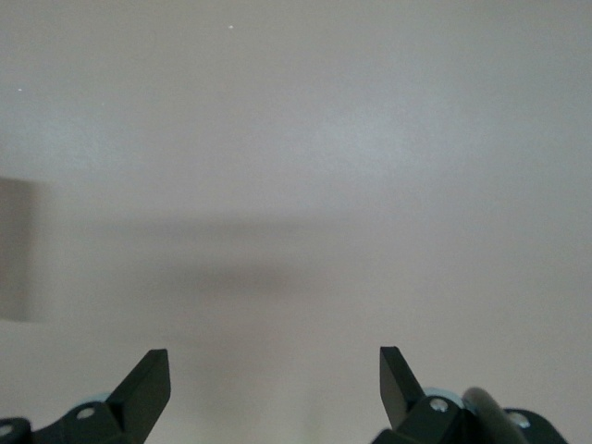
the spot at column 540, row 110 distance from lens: 21.5 in.
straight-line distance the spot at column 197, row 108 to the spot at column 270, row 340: 16.0 in.
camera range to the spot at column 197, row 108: 22.6 in.
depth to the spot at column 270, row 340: 24.3 in.
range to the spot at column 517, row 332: 23.4 in.
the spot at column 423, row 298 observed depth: 23.4 in.
